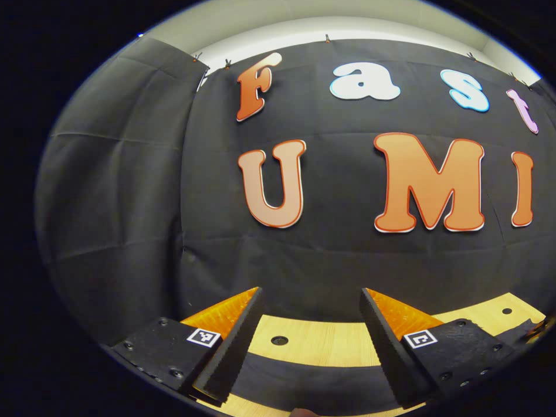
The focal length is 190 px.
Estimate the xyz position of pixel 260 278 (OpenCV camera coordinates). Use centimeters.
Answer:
(-6.2, 25.0, 55.5)

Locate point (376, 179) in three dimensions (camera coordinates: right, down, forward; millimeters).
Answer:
(244, -85, 416)

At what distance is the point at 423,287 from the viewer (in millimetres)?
391

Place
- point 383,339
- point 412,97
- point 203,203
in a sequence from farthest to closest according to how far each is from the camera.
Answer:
1. point 203,203
2. point 412,97
3. point 383,339

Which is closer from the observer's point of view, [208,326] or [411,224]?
[208,326]

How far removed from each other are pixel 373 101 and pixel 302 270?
23.01 inches

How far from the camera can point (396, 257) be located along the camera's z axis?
1.383ft

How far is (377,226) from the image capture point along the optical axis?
0.424 m

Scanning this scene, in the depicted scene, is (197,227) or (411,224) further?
(197,227)

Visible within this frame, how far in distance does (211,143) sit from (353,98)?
46.3 centimetres

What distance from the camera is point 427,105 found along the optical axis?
324 millimetres

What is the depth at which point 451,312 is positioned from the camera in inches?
11.93

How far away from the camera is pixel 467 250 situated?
0.321 m

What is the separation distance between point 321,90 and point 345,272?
0.593 metres

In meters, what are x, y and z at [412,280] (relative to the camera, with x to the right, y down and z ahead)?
(0.380, 0.245, 0.406)

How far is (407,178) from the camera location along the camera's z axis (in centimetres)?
38.4

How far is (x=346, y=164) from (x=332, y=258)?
0.291 m

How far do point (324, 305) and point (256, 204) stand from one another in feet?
1.338

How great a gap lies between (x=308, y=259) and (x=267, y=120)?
47.2 centimetres

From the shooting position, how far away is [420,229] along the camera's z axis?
0.391 m

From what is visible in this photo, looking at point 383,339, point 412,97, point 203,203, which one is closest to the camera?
point 383,339

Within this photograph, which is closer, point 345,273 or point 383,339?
point 383,339

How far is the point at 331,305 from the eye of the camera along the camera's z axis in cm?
49.5
